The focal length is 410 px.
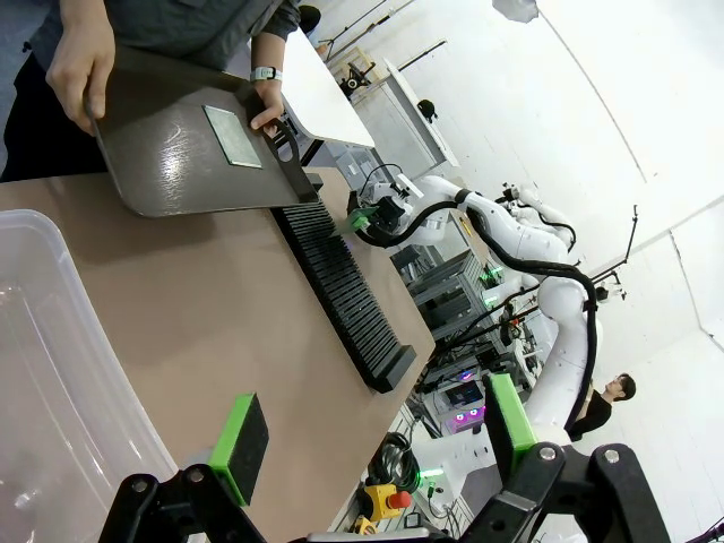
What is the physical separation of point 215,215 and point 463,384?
2.558 meters

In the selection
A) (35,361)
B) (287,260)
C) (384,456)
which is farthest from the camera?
(384,456)

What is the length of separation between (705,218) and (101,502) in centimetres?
488.2

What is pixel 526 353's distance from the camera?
2.650 metres

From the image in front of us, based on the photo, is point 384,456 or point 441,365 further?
point 441,365

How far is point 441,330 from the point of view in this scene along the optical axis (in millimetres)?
2674

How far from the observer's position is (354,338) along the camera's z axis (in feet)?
2.597

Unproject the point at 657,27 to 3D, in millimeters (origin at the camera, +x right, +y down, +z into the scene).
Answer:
(3027, -2559, 2816)

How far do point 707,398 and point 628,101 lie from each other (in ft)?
9.759

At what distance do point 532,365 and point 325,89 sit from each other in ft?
7.354

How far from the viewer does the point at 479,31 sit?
140.80 inches

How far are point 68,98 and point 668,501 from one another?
12.247ft

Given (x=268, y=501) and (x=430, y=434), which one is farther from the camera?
(x=430, y=434)

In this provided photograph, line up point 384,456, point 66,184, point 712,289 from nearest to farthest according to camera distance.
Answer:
1. point 66,184
2. point 384,456
3. point 712,289

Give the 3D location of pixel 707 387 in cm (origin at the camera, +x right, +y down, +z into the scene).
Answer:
(326.1, 103.8, 277.3)

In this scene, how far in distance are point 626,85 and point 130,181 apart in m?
4.412

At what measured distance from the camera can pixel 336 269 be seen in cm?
86.0

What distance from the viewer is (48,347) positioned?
32.3cm

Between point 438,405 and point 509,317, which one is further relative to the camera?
point 438,405

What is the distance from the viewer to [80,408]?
32.6 cm

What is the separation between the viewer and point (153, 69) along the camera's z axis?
0.507m

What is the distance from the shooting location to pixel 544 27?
10.892 feet

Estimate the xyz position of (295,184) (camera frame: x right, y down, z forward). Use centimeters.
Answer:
(-12.1, -16.8, 72.4)
